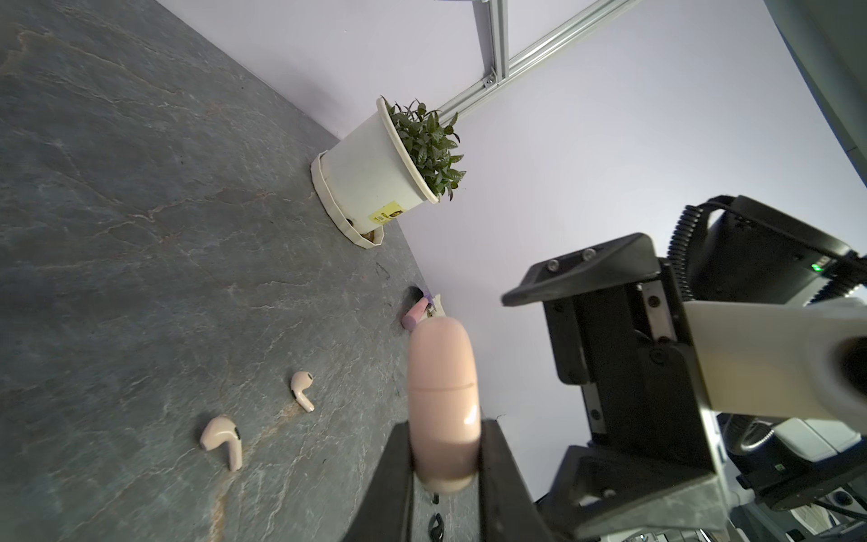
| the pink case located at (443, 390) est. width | 0.019m. |
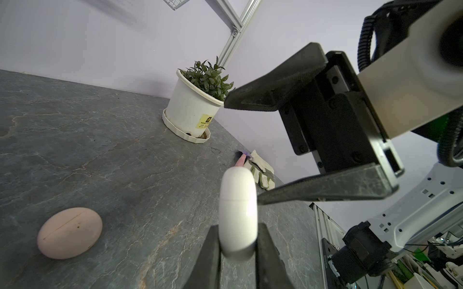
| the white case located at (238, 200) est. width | 0.020m. |
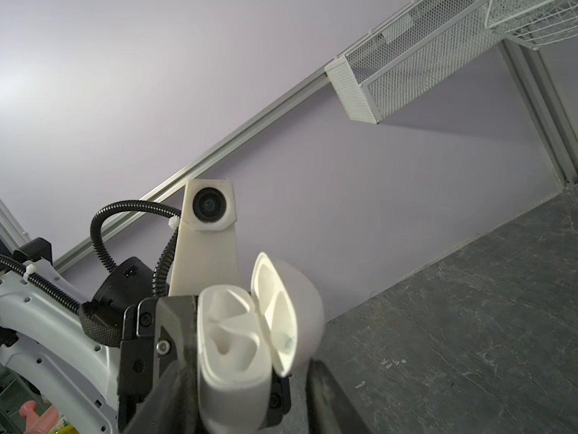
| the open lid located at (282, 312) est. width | 0.021m. |
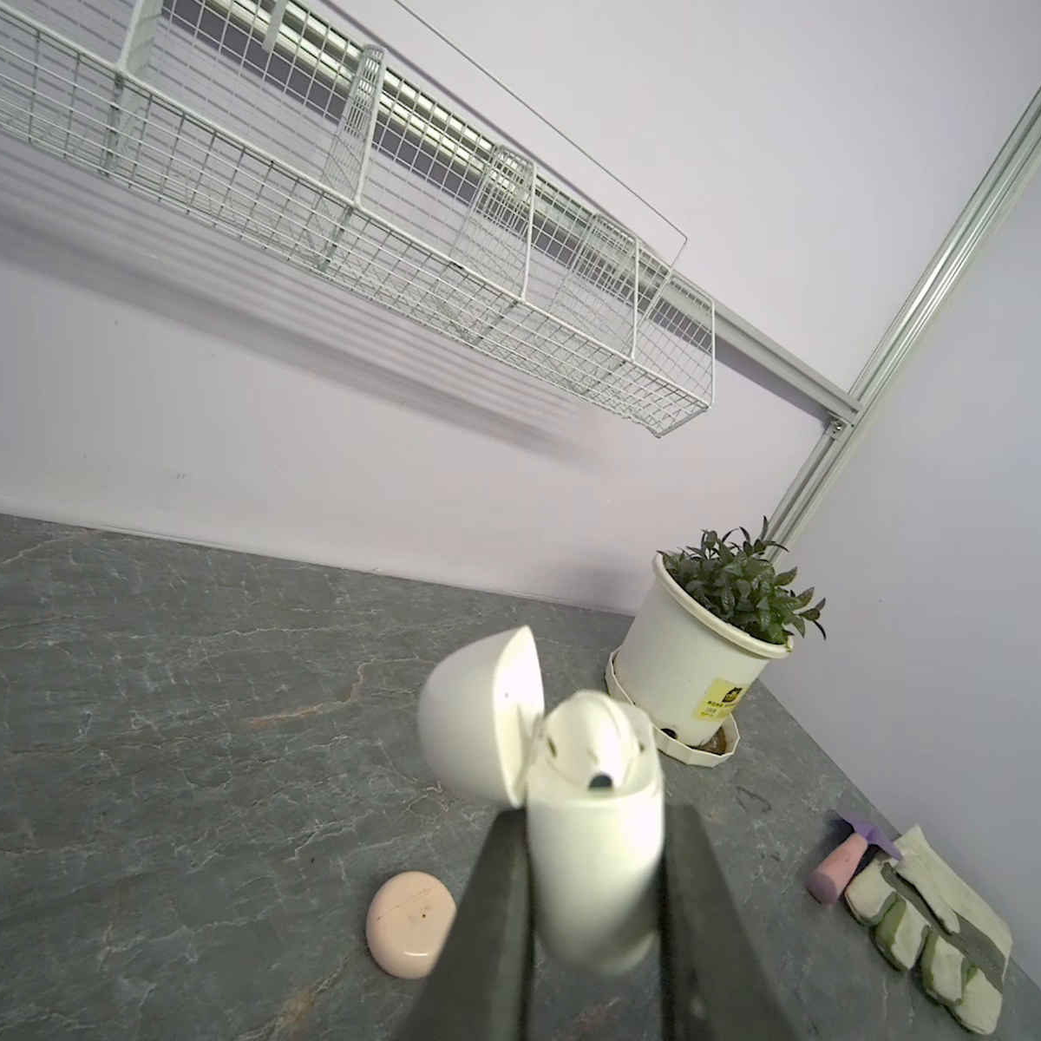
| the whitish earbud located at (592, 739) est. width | 0.014m. |
